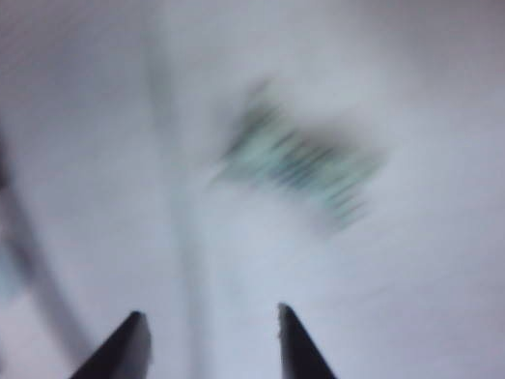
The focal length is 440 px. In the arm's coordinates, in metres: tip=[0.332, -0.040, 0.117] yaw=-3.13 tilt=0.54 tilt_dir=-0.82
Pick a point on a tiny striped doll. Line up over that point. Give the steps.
Tiny striped doll: at (298, 166)
Going straight down, the gripper lands at: (316, 221)
Offset right in the picture ~ -0.008 m
Offset up in the picture ~ 0.022 m
Picture right, in the arm's axes = (cos(yaw), sin(yaw)) = (cos(-3.13), sin(-3.13)) = (-1.000, -0.012)
Picture up, in the arm's axes = (-sin(yaw), cos(yaw)) = (0.012, -1.000)
Move = offset right * picture right + offset up * picture up = -0.008 * (-1.000, -0.012) + 0.022 * (0.012, -1.000) = (0.008, -0.022) m
Goal = tip + move = (0.332, -0.040) + (0.008, -0.022) = (0.340, -0.062) m
Length of the move = sqrt(0.008**2 + (-0.022)**2) = 0.023 m
Lined up before moving (within 0.02 m)? 0.023 >= 0.02, so no
